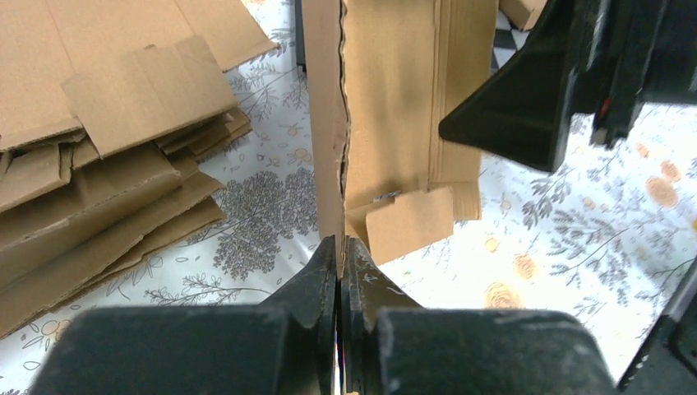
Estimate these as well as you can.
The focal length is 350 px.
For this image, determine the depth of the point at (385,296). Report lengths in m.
About 0.083 m from the camera.
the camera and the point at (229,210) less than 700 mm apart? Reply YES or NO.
YES
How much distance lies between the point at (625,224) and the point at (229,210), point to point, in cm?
39.7 cm or so.
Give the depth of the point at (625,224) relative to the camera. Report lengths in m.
Roughly 0.368 m.
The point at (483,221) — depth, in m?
It's about 0.334 m away.
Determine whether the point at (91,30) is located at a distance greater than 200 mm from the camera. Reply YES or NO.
YES
